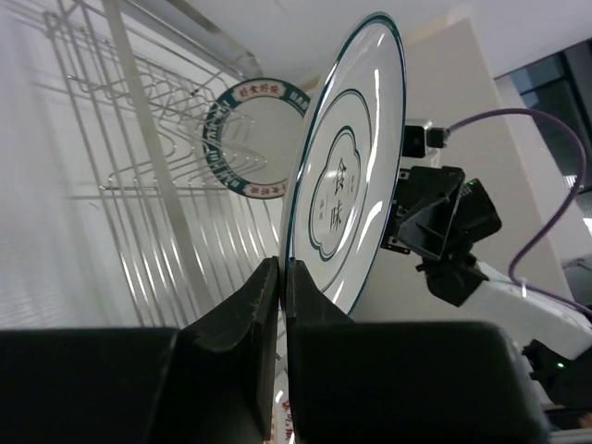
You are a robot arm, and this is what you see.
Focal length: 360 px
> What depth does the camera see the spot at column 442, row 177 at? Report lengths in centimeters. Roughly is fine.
That's 39 cm.
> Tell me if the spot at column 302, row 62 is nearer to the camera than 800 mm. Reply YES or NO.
NO
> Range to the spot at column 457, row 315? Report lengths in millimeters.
The spot at column 457, row 315 sits about 1008 mm away.
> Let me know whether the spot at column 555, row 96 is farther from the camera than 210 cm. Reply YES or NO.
YES
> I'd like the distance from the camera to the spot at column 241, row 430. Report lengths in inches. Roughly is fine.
The depth is 3 in.
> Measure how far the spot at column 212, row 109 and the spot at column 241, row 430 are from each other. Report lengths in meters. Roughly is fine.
Just about 0.52 m.
